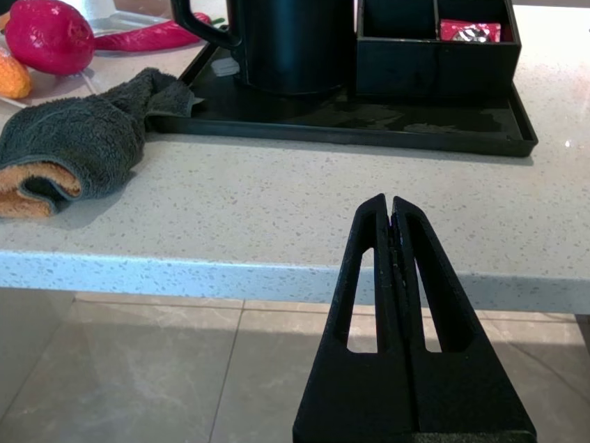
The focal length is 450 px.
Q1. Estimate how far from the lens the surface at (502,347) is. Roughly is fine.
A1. 48 in

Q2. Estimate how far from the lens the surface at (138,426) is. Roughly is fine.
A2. 46 in

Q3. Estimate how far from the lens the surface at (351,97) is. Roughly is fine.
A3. 19 in

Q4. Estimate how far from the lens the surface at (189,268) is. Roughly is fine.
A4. 13 in

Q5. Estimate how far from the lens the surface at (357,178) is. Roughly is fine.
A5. 15 in

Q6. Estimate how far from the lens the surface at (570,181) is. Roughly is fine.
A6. 14 in

